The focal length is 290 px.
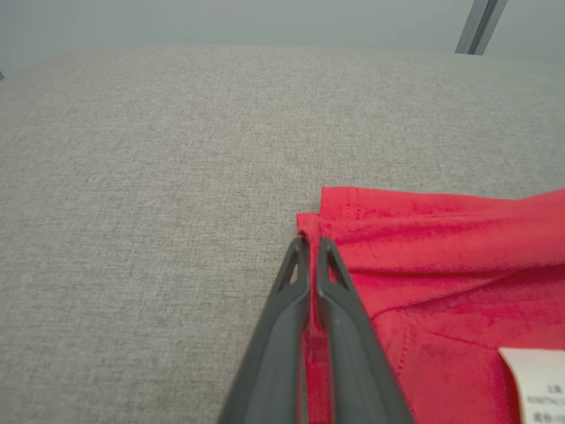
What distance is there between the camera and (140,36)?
1.902ft

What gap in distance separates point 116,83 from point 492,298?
30.3cm

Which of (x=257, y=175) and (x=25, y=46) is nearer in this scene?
(x=257, y=175)

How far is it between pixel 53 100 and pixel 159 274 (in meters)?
0.206

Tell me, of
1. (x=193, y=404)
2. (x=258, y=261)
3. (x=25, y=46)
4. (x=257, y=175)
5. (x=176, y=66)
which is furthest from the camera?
(x=25, y=46)

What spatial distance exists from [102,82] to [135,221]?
172 millimetres

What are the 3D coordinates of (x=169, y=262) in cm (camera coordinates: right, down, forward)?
(-5.1, 2.4, 13.8)

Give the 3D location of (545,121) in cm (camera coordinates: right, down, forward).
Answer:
(19.6, -6.9, 19.2)

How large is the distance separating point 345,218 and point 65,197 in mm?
153

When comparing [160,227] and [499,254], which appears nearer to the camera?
[499,254]

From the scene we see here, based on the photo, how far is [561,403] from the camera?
0.078 m

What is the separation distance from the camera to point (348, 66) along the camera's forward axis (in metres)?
0.258

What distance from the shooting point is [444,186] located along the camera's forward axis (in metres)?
0.154

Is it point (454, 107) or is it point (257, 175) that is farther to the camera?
point (454, 107)

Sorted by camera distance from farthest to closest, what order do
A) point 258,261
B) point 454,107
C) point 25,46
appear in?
1. point 25,46
2. point 454,107
3. point 258,261

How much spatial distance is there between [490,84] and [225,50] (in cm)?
24.7

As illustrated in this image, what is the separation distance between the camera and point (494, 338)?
101 millimetres

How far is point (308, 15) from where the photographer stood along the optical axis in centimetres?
52.6

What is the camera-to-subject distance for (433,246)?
12.0 cm

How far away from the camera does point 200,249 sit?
0.141 m

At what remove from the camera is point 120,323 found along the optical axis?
123 millimetres

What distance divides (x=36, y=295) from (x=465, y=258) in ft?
0.613

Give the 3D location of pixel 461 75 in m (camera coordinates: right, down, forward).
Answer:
(0.161, -0.124, 0.245)
